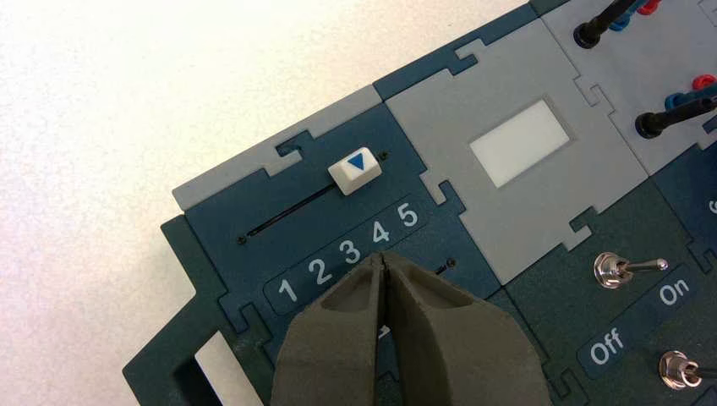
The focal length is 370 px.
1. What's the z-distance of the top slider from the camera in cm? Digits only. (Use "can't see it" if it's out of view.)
14.5
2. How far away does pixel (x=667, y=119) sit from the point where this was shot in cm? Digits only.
17.4
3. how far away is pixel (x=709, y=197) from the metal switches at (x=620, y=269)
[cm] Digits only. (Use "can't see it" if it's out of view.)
7.2
